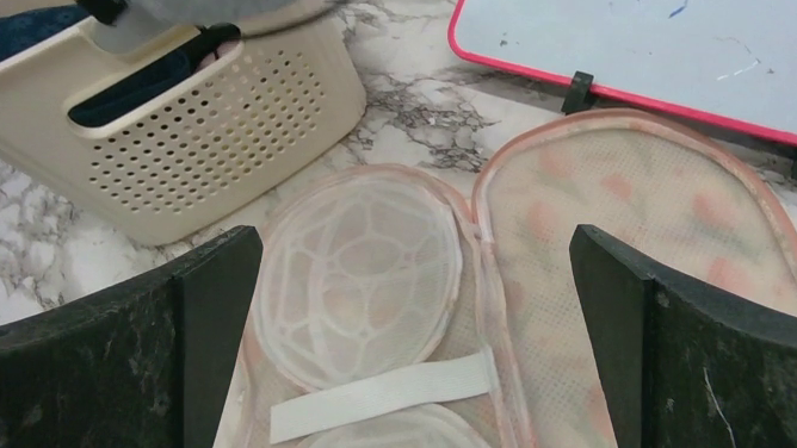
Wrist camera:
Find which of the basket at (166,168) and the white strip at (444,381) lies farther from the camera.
the basket

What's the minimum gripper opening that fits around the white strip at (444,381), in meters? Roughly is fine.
0.02 meters

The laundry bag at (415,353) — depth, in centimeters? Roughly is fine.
32 centimeters

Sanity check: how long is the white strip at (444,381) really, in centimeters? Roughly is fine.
14 centimeters

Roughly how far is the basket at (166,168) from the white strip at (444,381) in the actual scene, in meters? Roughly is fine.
0.24 meters

